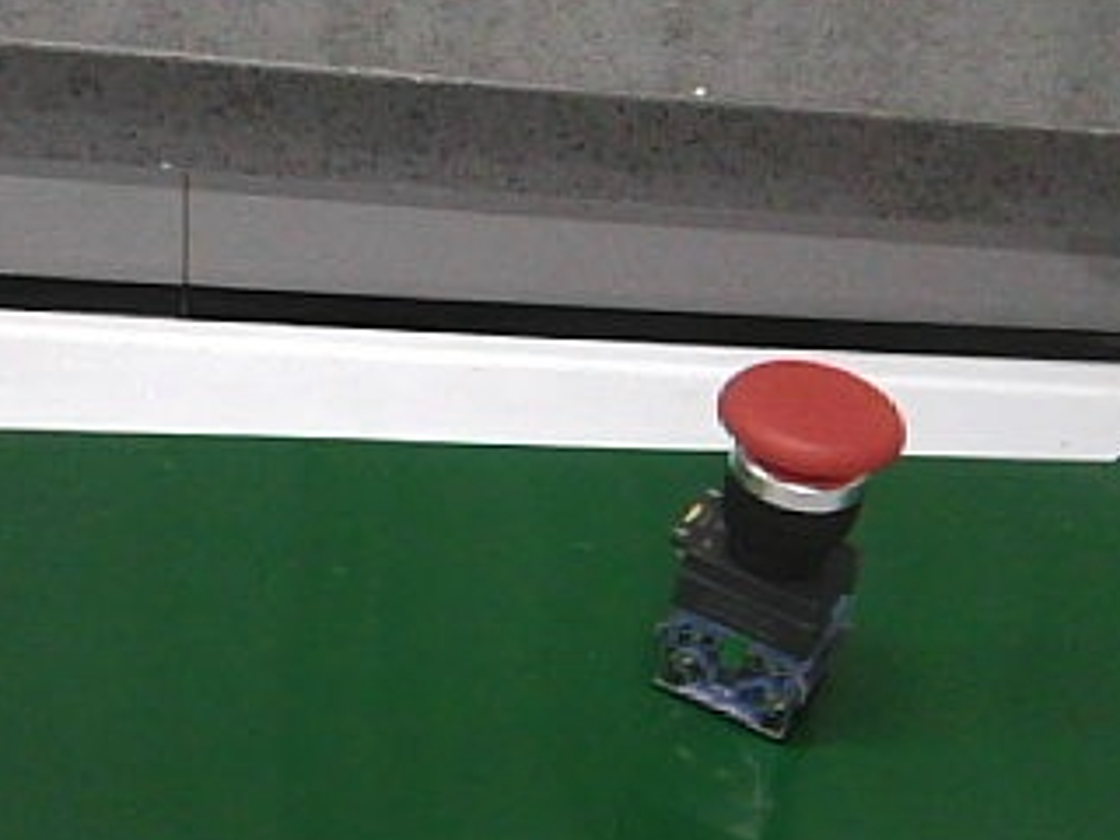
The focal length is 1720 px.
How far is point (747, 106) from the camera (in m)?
0.589
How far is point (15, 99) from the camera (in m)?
0.556
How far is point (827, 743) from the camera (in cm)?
38.7
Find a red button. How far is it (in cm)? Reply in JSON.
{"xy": [820, 428], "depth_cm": 35.9}
